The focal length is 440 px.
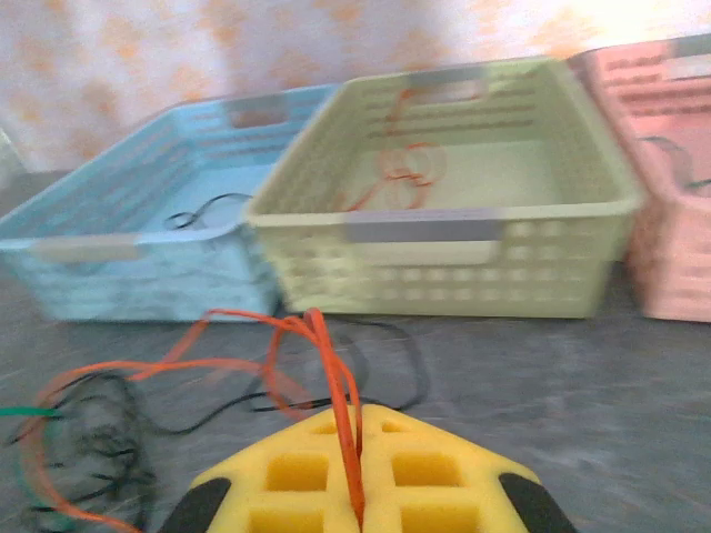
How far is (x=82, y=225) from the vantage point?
37.9cm

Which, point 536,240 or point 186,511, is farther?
point 536,240

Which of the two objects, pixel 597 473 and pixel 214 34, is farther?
pixel 214 34

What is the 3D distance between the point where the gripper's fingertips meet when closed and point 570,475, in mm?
145

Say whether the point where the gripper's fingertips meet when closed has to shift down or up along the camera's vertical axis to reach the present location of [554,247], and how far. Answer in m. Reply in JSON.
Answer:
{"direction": "up", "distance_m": 0.043}

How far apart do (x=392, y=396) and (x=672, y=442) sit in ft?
0.427

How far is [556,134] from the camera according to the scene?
37.8 cm

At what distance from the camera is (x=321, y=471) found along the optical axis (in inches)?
2.82

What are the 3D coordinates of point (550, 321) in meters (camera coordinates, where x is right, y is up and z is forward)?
(0.114, -0.035, 0.260)

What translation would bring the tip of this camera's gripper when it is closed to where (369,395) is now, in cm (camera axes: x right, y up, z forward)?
(0.5, -3.9, 14.8)

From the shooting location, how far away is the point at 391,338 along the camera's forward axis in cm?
27.2

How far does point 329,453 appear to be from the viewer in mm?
71

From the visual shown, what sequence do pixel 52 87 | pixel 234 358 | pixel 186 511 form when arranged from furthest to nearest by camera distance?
pixel 52 87, pixel 234 358, pixel 186 511

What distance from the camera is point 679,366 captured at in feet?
0.724

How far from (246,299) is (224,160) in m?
0.301

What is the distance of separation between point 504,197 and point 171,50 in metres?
0.426

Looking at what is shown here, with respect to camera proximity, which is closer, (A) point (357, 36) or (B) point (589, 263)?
(B) point (589, 263)

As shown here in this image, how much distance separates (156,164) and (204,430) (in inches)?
13.16

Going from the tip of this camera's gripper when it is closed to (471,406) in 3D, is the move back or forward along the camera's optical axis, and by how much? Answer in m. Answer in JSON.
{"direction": "forward", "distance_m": 0.131}

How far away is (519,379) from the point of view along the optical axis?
0.761 feet

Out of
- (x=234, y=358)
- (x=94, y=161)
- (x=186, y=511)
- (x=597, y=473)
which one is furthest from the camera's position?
(x=94, y=161)

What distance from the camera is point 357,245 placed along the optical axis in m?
0.243

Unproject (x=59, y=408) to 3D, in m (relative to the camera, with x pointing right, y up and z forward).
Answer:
(-0.191, -0.092, 0.274)

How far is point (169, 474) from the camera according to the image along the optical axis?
224mm

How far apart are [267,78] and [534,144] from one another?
310 millimetres

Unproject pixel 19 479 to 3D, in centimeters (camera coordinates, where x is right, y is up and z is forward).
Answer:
(-18.8, -11.9, 23.8)

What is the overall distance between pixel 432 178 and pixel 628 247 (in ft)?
0.633
